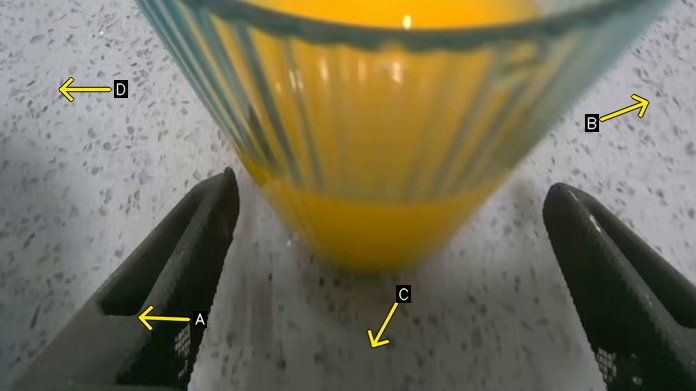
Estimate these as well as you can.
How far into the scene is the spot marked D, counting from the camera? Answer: It's roughly 17.0 centimeters from the lens.
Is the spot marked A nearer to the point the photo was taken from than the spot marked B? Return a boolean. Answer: True
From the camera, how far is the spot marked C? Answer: 12.8 centimeters or so.
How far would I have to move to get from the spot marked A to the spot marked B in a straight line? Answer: approx 19.1 centimeters
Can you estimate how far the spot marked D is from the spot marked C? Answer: 15.7 centimeters
